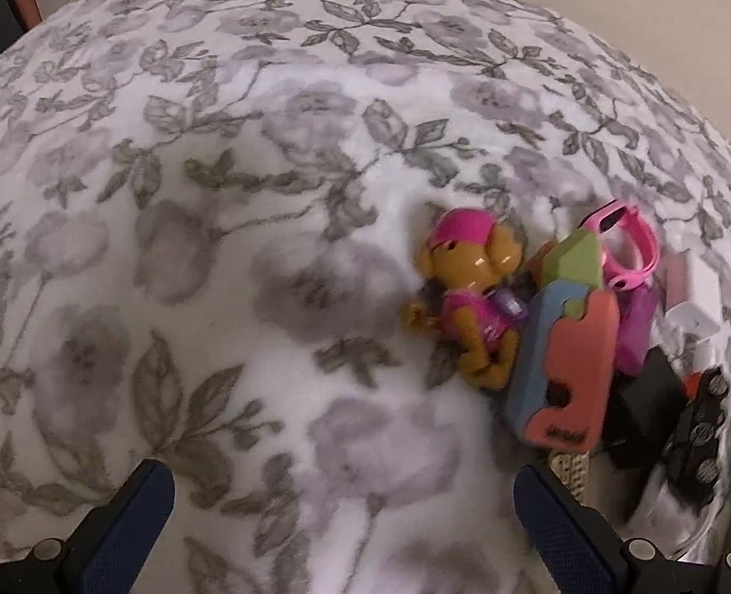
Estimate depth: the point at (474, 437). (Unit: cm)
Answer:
16.4 centimeters.
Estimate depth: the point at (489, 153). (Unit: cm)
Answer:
23.5 centimeters.
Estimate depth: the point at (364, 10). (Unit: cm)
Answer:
30.4 centimeters.
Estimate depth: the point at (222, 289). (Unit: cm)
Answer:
18.0 centimeters.
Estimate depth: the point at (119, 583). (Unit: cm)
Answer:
6.0 centimeters.
